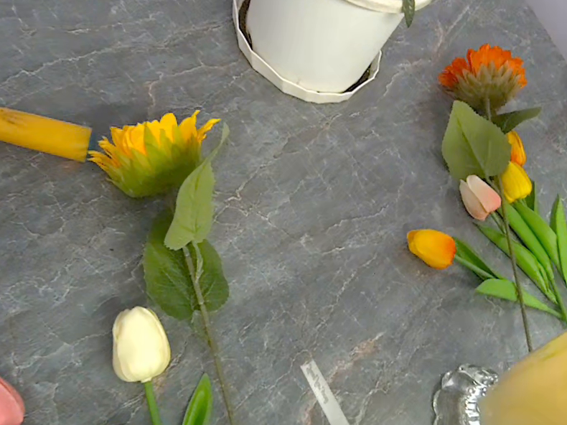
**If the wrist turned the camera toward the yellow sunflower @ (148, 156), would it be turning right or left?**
Left.

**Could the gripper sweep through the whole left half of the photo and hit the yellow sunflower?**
Yes.

